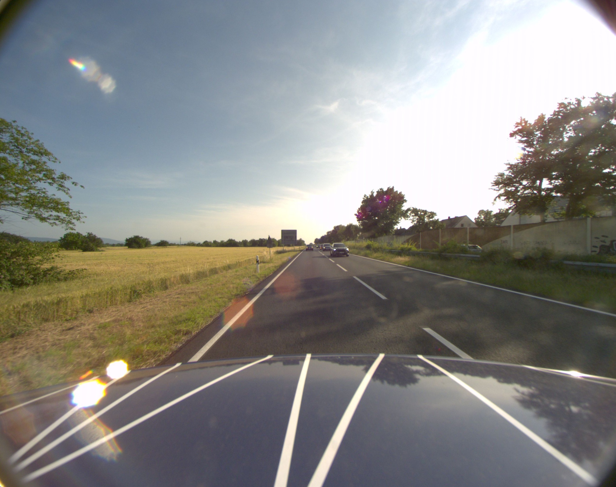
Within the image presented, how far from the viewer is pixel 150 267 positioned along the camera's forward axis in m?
18.8

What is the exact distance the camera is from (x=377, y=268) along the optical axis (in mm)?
13627

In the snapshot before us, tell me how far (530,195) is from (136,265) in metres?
40.2

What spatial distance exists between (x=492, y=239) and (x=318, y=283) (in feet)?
85.3

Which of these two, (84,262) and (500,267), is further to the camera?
(84,262)

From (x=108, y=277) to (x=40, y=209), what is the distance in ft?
17.1

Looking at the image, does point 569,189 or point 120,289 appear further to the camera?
point 569,189

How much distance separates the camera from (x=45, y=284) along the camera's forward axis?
9.41 m

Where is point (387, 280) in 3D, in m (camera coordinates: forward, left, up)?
(9.36, -3.37, -1.48)

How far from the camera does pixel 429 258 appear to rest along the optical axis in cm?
1490

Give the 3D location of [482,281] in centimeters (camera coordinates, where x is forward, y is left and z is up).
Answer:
(813, -650, -132)

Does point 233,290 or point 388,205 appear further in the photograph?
point 388,205

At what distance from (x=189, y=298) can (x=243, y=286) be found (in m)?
1.92

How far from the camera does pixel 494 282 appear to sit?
766 centimetres

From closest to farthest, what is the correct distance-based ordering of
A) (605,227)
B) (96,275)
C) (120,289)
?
(120,289) → (96,275) → (605,227)

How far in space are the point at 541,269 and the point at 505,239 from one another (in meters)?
19.5

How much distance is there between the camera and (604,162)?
1981 centimetres

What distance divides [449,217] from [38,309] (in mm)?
84739

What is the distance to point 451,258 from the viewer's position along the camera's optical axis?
1284 cm

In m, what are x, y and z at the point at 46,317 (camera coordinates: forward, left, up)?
(5.53, 6.72, -1.83)

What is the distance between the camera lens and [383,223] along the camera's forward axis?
2799 inches

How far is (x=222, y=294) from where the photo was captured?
7.79 m

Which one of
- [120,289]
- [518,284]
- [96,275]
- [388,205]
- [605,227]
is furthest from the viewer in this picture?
[388,205]
